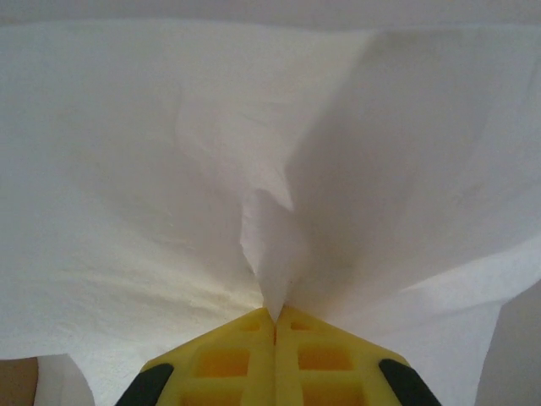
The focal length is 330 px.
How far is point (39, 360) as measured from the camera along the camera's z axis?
0.616 feet

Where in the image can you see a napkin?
(170, 169)

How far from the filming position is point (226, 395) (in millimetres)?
59

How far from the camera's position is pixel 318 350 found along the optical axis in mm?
71

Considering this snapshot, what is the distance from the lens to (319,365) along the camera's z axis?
2.85 inches

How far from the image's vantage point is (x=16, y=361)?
0.175 meters

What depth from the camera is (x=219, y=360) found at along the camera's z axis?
72 mm

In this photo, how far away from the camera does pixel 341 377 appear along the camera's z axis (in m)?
0.059
